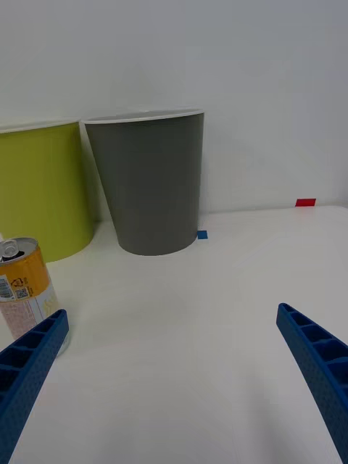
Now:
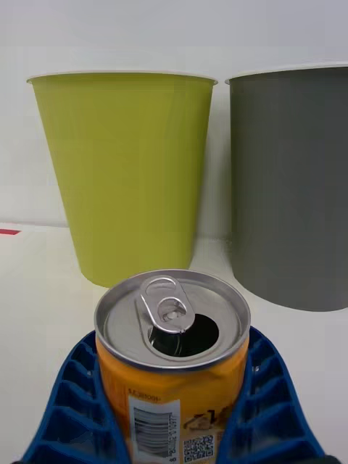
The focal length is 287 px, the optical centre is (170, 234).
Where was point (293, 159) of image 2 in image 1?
[119, 169]
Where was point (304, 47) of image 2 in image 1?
[141, 86]
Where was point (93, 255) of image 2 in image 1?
hidden
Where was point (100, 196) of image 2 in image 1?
[12, 203]
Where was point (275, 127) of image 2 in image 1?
[105, 152]
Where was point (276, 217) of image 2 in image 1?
[122, 202]
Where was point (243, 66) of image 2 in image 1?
[105, 100]
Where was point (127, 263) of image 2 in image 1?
[40, 244]
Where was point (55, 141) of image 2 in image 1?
out of view
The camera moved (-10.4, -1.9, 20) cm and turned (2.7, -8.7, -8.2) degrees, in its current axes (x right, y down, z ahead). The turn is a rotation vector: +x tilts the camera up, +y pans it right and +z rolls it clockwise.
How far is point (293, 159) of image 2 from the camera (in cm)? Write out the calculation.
Same point in image 1: (119, 169)
Lens distortion: small
With the camera's turn undone = (119, 169) rotated by (-2.7, 8.7, 8.2) degrees = (172, 180)
Parallax in x = 172 - 293 = -121 px
Pixels from centre = 172 - 170 = 2 px
Depth = (focal length × move right - pixels from centre × move ahead) / parallax = (287 × (-10.4) - 2 × 20) / (-121) = (-2984.8 - 40) / (-121) = -3024.8 / (-121) = 25.0 cm
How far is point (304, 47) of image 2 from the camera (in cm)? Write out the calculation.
Same point in image 1: (141, 86)
Lens distortion: too large to triangulate
Estimated depth ≈ 35.8 cm
